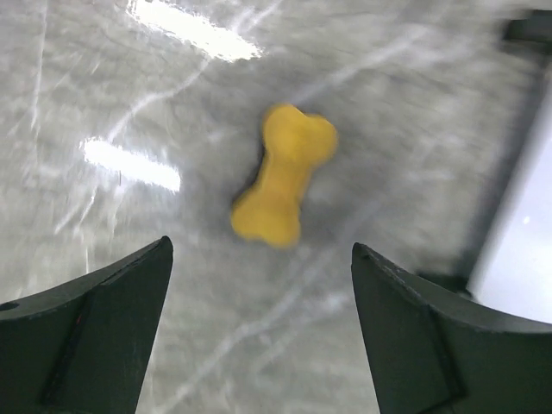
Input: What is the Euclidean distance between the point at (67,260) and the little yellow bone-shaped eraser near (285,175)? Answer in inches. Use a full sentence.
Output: Taking depth into account, the point at (67,260) and the little yellow bone-shaped eraser near (285,175) are 5.6 in apart.
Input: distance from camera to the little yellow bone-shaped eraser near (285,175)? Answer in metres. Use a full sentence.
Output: The distance from the camera to the little yellow bone-shaped eraser near (285,175) is 0.173 m.
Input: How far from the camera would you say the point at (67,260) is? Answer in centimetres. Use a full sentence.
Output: Relative to the camera, the point at (67,260) sits at a depth of 20.1 cm.
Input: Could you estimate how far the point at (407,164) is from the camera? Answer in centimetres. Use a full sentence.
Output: The point at (407,164) has a depth from the camera of 19.6 cm.
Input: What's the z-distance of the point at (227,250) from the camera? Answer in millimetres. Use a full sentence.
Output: From the viewpoint of this photo, the point at (227,250) is 207 mm away.
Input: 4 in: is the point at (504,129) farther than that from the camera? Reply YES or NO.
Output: YES.
